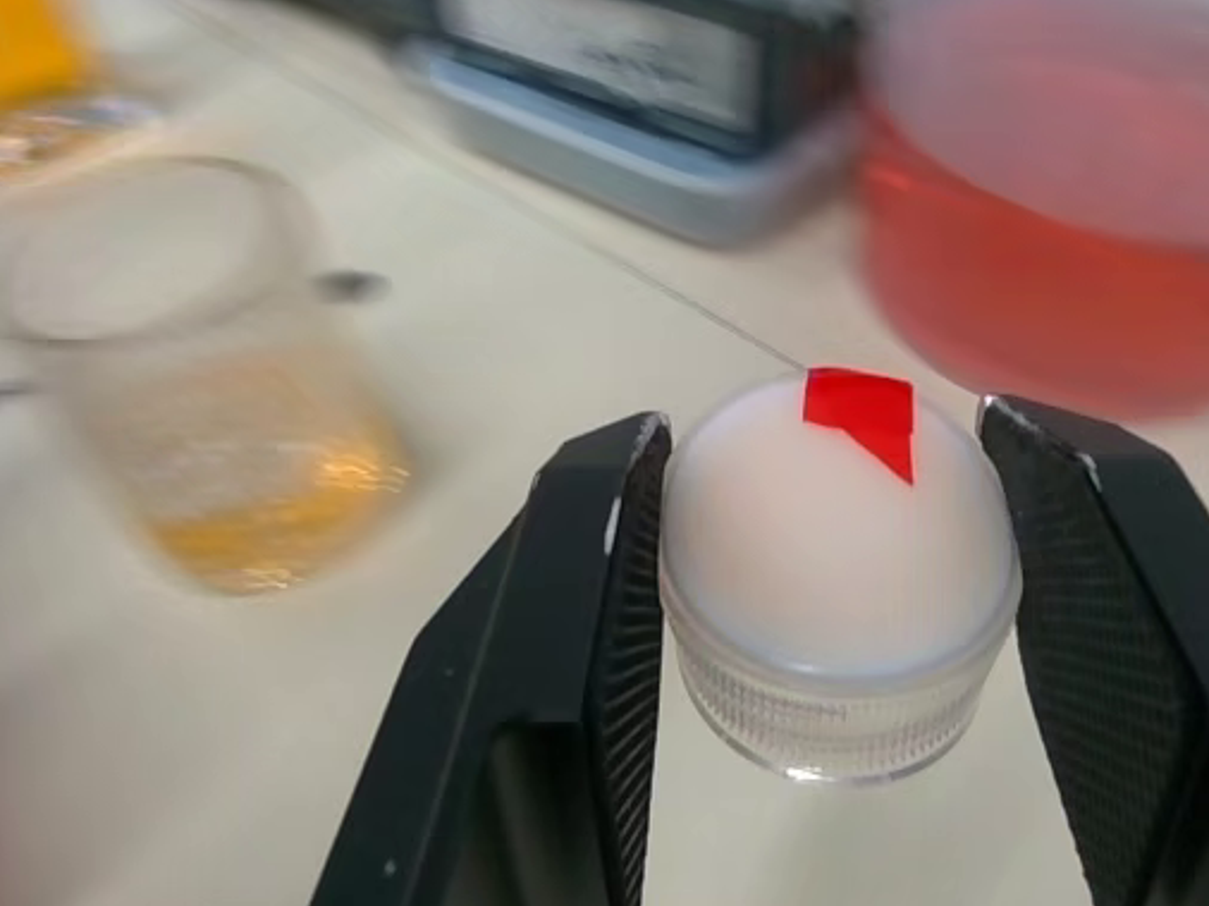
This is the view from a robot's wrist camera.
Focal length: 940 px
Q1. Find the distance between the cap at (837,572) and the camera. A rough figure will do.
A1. 0.08 metres

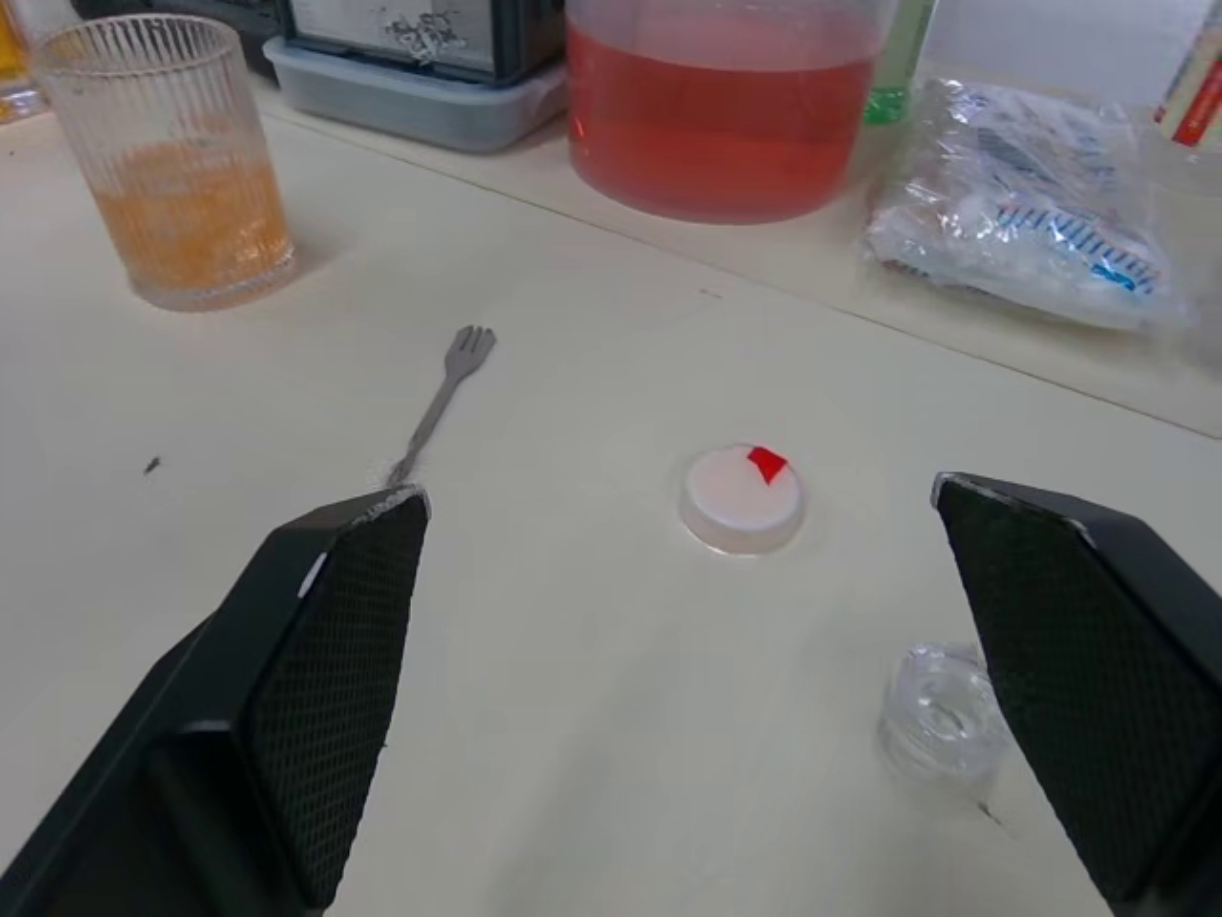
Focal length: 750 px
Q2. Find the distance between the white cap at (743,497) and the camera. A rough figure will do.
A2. 0.23 metres

